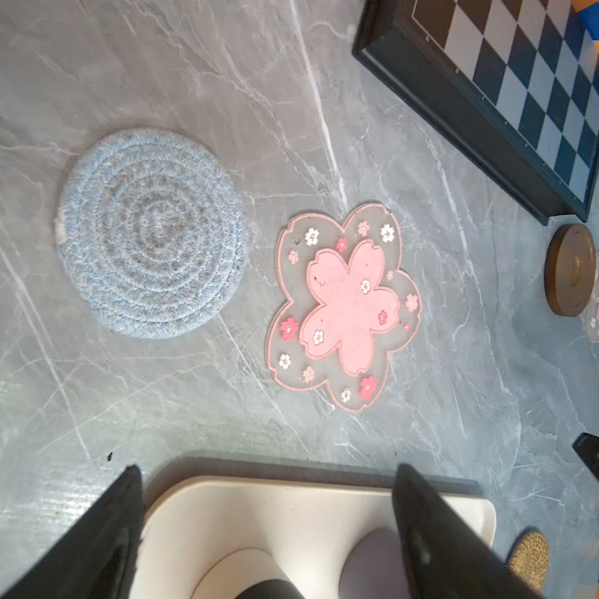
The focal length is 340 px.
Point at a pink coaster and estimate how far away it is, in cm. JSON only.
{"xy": [349, 315], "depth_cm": 26.2}
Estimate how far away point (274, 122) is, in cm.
22.3
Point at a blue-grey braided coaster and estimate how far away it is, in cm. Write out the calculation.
Pixel: (149, 223)
Endpoints: (74, 284), (230, 178)
Apparent size = √((230 - 74)² + (284 - 178)²) = 189 px
Real size ≈ 10.2 cm
Distance = focal length · real size / apparent size = 340 · 10.2 / 189 = 18.3 cm
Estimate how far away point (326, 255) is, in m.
0.249
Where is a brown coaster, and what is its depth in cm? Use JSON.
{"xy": [569, 263], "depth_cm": 41.5}
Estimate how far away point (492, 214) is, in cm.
34.5
